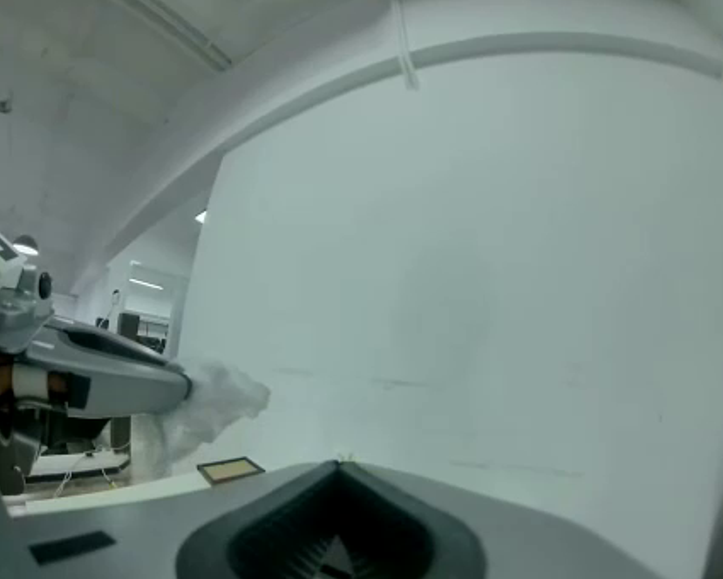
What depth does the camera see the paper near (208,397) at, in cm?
13.8
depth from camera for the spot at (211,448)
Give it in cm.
72.4
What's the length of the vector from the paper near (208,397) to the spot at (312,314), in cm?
56.0
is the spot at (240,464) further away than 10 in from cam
yes
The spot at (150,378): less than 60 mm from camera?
no
